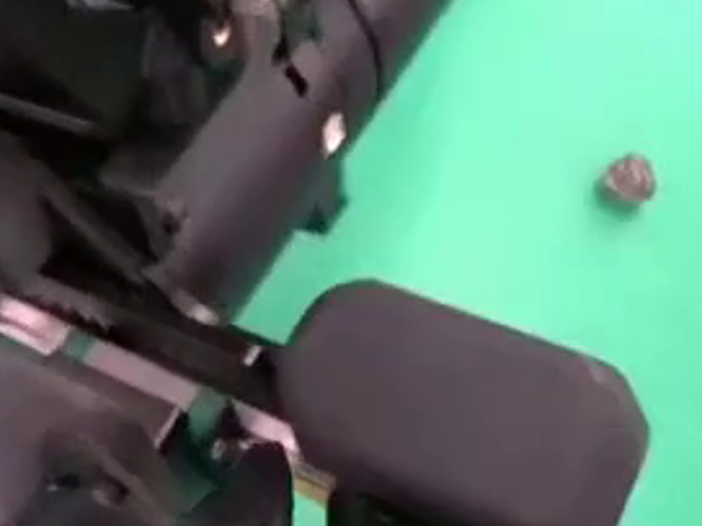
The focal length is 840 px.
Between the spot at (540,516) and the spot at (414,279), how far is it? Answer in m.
0.259

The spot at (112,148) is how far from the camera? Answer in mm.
110

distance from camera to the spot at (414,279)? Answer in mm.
343

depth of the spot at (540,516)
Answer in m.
0.084

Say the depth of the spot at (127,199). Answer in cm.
11.0

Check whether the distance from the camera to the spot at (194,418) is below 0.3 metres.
yes

